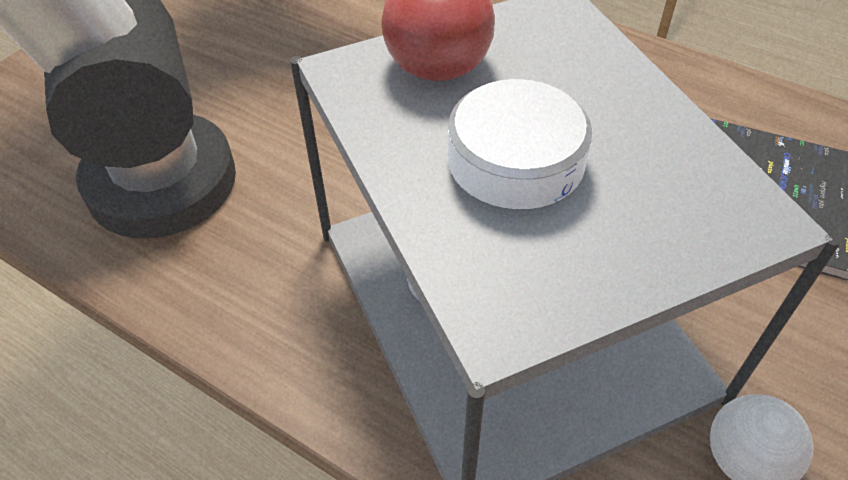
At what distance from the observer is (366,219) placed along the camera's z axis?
688 mm

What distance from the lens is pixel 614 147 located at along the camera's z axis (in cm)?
47.6

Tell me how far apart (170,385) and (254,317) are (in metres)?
1.010

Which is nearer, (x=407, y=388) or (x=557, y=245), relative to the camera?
(x=557, y=245)

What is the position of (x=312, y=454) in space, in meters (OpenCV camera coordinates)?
(-0.085, 0.163, 0.568)

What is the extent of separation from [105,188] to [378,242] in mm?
259

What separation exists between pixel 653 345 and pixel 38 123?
0.662m

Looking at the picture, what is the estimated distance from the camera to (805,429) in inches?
20.05

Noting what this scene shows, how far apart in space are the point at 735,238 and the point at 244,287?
412 mm

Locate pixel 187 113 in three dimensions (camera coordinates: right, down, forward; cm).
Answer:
(-19.5, -10.4, 61.5)

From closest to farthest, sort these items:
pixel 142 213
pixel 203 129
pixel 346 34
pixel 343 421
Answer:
pixel 343 421
pixel 142 213
pixel 203 129
pixel 346 34

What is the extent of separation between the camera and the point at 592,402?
1.874 feet

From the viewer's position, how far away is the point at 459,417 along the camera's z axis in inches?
22.24

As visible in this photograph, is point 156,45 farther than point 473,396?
Yes

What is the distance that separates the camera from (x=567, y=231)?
434 mm

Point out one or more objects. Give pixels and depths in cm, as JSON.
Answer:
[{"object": "ball", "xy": [761, 439], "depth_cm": 50.1}]

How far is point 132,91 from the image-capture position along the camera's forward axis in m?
0.583

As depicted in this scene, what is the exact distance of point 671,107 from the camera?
499 mm
